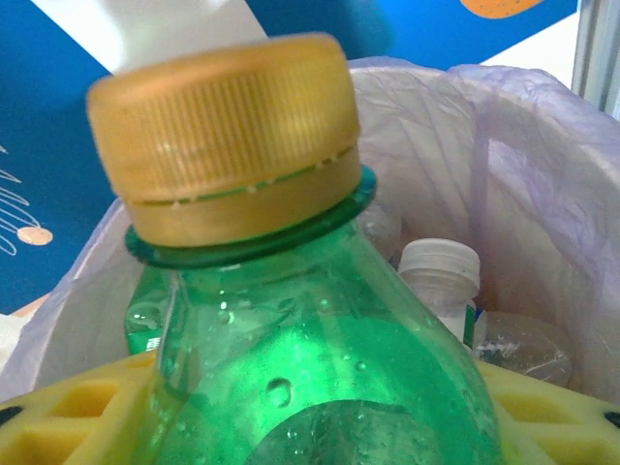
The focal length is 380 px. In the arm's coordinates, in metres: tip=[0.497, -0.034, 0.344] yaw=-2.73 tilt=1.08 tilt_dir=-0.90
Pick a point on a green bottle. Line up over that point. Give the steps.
Green bottle: pixel (320, 368)
Where the gripper would land: (313, 368)
Offset right in the image ≈ 0.016 m
Offset up in the image ≈ -0.007 m
Image right, in the arm's axes = (cos(yaw), sin(yaw)) = (cos(-2.73), sin(-2.73)) = (-0.916, -0.400)
Image up, in the arm's axes = (-sin(yaw), cos(yaw)) = (0.400, -0.916)
Move = offset right × image right + offset up × image up = 0.016 × (-0.916, -0.400) + (-0.007) × (0.400, -0.916) = (-0.017, 0.000) m
Goal = tip + move = (0.497, -0.034) + (-0.017, 0.000) = (0.480, -0.034) m
Length of the move = √((-0.017)² + 0.000²) = 0.017 m
Lined up to begin with (within 0.02 m)? 0.017 < 0.02, so yes
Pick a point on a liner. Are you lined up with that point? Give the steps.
Liner: pixel (523, 184)
Where the gripper would land: (313, 368)
Offset right in the image ≈ 0.068 m
Offset up in the image ≈ 0.081 m
Image right, in the arm's axes = (cos(yaw), sin(yaw)) = (cos(-2.73), sin(-2.73)) = (-0.916, -0.400)
Image up, in the arm's axes = (-sin(yaw), cos(yaw)) = (0.400, -0.916)
Move = offset right × image right + offset up × image up = 0.068 × (-0.916, -0.400) + 0.081 × (0.400, -0.916) = (-0.030, -0.101) m
Goal = tip + move = (0.497, -0.034) + (-0.030, -0.101) = (0.467, -0.135) m
Length of the move = √((-0.030)² + (-0.101)²) = 0.105 m
Lined up (within 0.02 m)? 0.105 ≥ 0.02, so no
